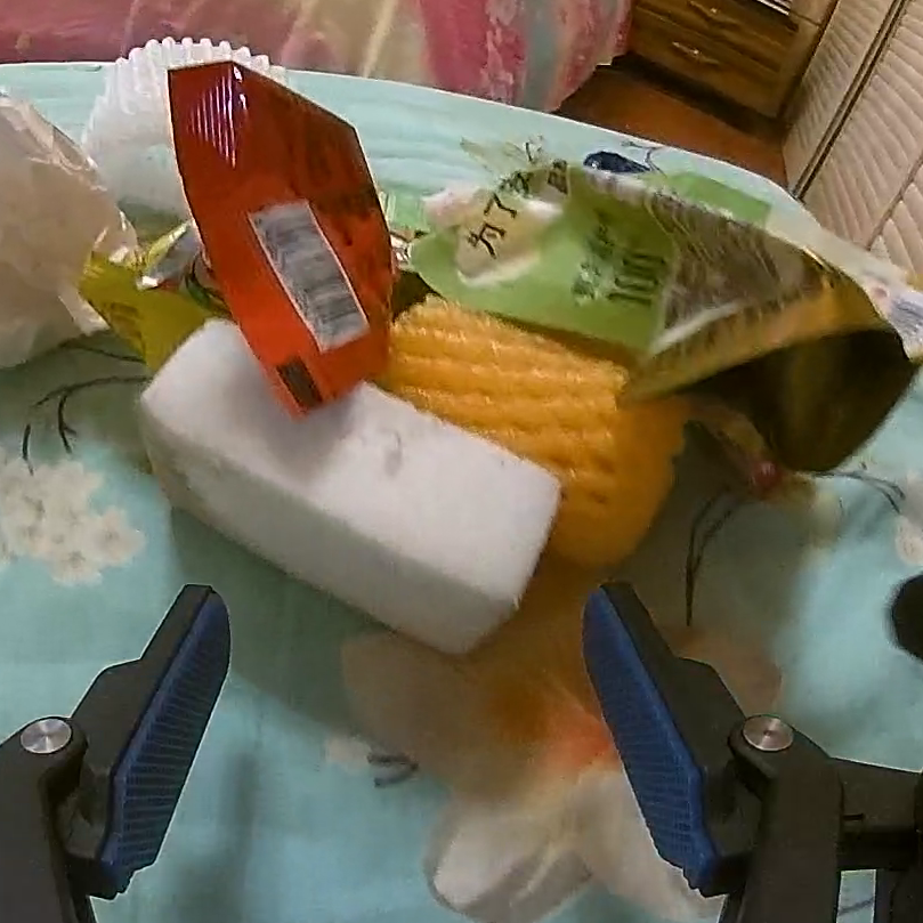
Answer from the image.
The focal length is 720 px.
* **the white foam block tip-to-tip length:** 8.1 centimetres
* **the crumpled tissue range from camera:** 15.7 centimetres
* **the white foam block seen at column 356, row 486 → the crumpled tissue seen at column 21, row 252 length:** 10.6 centimetres
